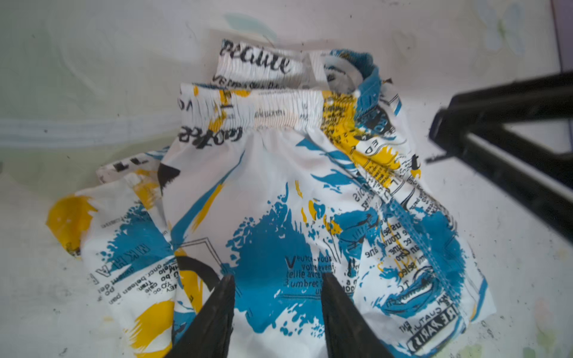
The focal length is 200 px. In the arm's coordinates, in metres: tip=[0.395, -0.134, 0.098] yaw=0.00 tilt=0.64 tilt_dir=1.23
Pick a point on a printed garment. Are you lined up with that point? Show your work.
Printed garment: pixel (279, 201)
Going straight down, the gripper lands at: (266, 270)
Gap right in the image: about 0.010 m
Gap up in the image: about 0.038 m
Image right, in the arm's axes = (cos(yaw), sin(yaw)) = (cos(0.00), sin(0.00)) = (1.000, 0.000)
Image up, in the arm's axes = (-sin(yaw), cos(yaw)) = (0.000, 1.000)
Move = gap right * image right + gap up * image up = 0.010 * (1.000, 0.000) + 0.038 * (0.000, 1.000) = (0.010, 0.038) m
Target = tip + move = (0.395, -0.134) + (0.010, 0.038) = (0.405, -0.096) m
Distance to move = sqrt(0.010^2 + 0.038^2) = 0.039 m
Lined up (within 0.02 m)? 0.039 >= 0.02, so no
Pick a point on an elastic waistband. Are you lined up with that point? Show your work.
Elastic waistband: pixel (263, 111)
Going straight down, the gripper lands at: (266, 270)
Gap right in the image: about 0.000 m
Gap up in the image: about 0.097 m
Image right, in the arm's axes = (cos(yaw), sin(yaw)) = (cos(0.00), sin(0.00)) = (1.000, 0.000)
Image up, in the arm's axes = (-sin(yaw), cos(yaw)) = (0.000, 1.000)
Move = gap right * image right + gap up * image up = 0.000 * (1.000, 0.000) + 0.097 * (0.000, 1.000) = (0.000, 0.097) m
Target = tip + move = (0.395, -0.134) + (0.000, 0.097) = (0.395, -0.037) m
Distance to move = sqrt(0.000^2 + 0.097^2) = 0.097 m
Lined up (within 0.02 m)? 0.097 >= 0.02, so no
